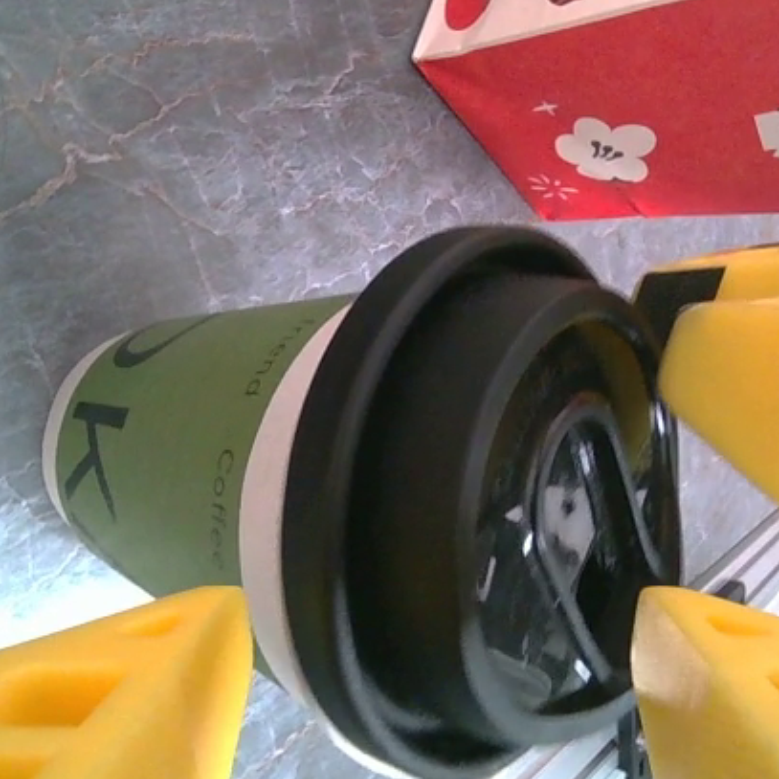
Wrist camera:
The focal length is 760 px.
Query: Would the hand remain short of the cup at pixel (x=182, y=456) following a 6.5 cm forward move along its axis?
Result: no
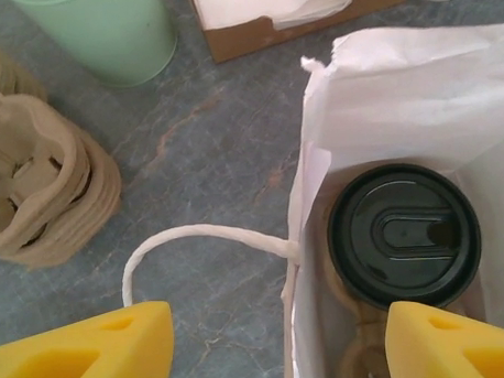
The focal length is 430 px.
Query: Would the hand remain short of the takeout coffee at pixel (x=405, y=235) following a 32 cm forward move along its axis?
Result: no
